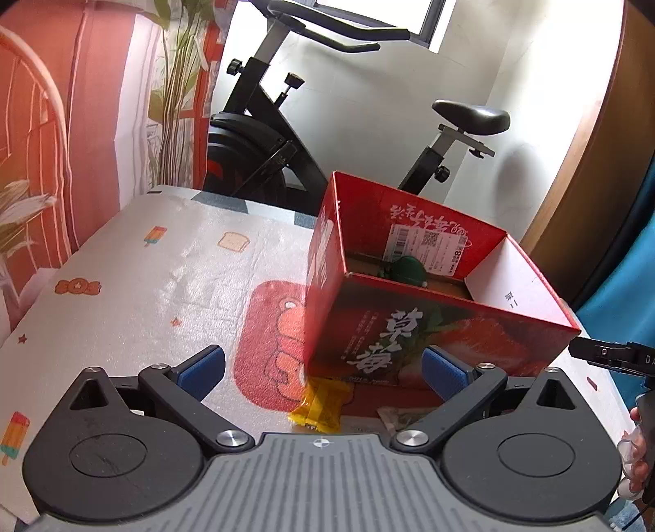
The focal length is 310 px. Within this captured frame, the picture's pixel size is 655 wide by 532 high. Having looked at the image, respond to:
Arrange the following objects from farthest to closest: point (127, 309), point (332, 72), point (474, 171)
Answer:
point (474, 171) → point (332, 72) → point (127, 309)

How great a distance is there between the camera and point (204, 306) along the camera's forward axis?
0.310m

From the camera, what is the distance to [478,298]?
0.429 metres

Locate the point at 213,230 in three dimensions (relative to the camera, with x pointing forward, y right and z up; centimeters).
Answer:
(42.3, -15.8, 6.4)

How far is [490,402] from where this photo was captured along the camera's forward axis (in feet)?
0.237

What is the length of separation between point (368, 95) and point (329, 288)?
38.62 inches

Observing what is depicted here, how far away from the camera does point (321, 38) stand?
2.549ft

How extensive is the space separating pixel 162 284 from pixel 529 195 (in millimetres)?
871

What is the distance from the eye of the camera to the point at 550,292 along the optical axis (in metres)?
0.317

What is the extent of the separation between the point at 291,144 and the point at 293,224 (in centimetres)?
41.8

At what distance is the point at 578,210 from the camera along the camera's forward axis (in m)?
0.558

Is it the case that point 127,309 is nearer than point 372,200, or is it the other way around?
point 127,309

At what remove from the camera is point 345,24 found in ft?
1.498

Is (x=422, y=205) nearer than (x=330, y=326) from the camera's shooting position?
No

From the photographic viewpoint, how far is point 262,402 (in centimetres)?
24.6

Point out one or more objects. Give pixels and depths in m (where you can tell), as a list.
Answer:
- greenish packet (399, 418): 0.259 m
- red strawberry-print cardboard box (483, 315): 0.231 m
- red curtain (49, 123)
- white cartoon-print cover (164, 266): 0.335 m
- yellow soft packet (321, 405): 0.245 m
- black exercise bike (262, 135): 0.776 m

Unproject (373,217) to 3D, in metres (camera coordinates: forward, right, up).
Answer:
(0.415, 0.071, 0.078)

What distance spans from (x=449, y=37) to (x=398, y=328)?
1133mm
